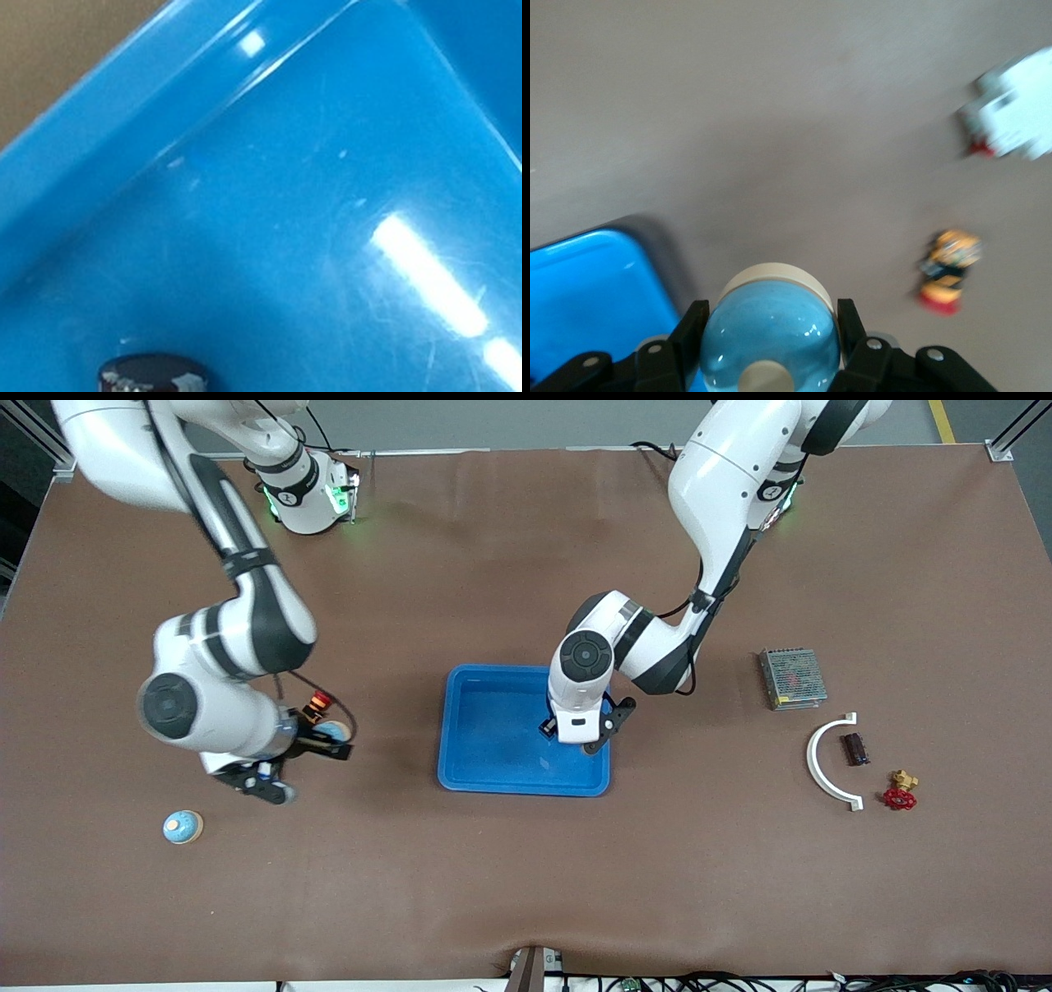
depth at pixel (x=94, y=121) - 146 millimeters.
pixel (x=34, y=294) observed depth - 177 millimeters.
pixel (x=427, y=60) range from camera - 178 millimeters.
